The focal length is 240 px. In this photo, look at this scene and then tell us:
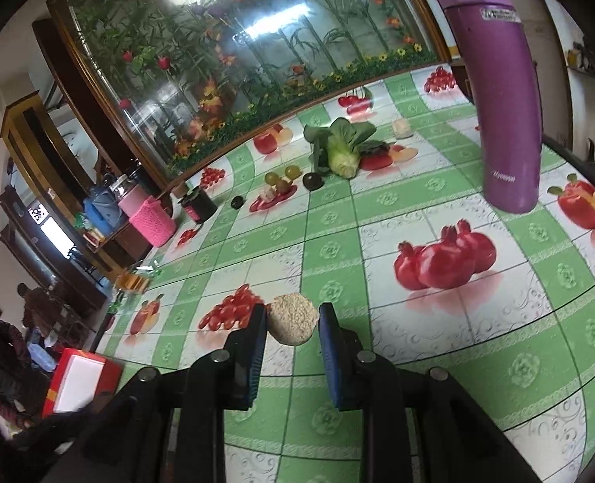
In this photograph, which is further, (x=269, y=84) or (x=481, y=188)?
(x=269, y=84)

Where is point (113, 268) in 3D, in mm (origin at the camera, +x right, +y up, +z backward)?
(-1707, -235, -1775)

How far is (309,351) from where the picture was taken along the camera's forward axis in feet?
0.534

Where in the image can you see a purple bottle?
(499, 101)

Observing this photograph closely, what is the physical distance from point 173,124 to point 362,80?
105.2 centimetres

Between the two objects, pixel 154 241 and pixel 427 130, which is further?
pixel 154 241

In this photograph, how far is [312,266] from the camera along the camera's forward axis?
0.226 meters

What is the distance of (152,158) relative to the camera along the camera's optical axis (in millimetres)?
1262

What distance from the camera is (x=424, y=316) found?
0.462ft

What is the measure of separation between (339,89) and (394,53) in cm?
37.0

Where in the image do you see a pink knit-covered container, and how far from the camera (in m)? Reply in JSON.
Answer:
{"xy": [154, 227], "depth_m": 0.469}

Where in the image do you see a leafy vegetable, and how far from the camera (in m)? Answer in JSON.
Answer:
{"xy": [343, 148], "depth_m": 0.311}

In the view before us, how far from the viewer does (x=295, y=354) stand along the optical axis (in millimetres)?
166

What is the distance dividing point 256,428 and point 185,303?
197 millimetres

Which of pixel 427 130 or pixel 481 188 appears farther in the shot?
pixel 427 130

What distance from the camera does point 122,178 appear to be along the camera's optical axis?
16.28 inches

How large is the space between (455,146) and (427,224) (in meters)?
0.165

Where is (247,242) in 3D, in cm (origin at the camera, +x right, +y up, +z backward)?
(-6.5, -0.1, -31.6)

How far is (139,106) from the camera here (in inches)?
41.74

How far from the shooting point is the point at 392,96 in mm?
388

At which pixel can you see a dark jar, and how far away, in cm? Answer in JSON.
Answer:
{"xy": [199, 205], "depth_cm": 44.3}
